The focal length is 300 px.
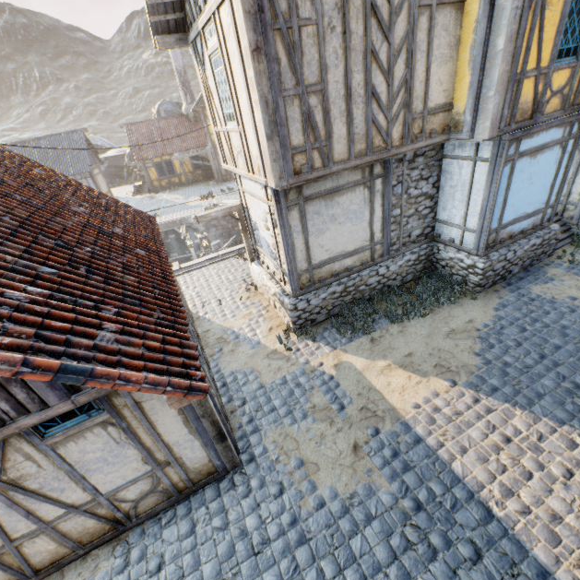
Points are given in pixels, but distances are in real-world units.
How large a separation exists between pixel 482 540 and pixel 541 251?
8.26 meters

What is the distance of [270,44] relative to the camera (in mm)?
4624

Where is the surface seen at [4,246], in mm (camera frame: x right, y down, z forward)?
(-3373, -510, 3479)

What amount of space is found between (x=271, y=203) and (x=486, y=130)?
15.9 feet

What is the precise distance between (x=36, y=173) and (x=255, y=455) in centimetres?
765

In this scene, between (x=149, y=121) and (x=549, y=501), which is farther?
(x=149, y=121)

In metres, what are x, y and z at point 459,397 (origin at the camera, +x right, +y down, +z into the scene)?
(3.34, 2.13, 5.81)

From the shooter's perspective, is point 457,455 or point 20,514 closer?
point 20,514

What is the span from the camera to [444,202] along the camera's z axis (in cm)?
844

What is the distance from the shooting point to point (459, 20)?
5.87m

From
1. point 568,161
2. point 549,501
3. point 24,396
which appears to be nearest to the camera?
point 24,396

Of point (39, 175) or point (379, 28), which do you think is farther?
point (39, 175)

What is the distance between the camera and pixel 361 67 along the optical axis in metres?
5.42

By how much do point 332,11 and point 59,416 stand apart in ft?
23.2

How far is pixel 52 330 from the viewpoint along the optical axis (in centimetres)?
271

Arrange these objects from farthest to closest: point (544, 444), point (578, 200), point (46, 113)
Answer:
point (46, 113), point (578, 200), point (544, 444)

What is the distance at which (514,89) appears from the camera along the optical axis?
6.11 m

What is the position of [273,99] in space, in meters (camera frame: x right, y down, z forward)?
(-0.28, -3.24, 5.02)

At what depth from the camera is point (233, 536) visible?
4.51m

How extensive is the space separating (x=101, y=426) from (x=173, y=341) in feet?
5.06

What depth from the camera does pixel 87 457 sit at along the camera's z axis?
3897mm

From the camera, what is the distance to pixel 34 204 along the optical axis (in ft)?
16.5

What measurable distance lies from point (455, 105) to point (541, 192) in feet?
12.1
